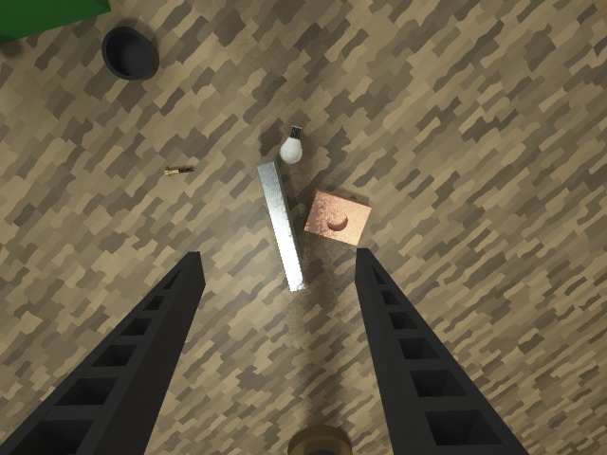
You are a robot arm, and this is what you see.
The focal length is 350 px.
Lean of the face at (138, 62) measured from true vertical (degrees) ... 90 degrees
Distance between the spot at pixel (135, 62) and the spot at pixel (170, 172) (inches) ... 4.1 inches
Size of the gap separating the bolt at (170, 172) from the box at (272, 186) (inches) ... 2.8 inches
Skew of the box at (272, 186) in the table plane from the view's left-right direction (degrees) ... 77 degrees
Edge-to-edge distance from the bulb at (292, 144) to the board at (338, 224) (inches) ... 1.4 inches
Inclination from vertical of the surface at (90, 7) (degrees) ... 0 degrees
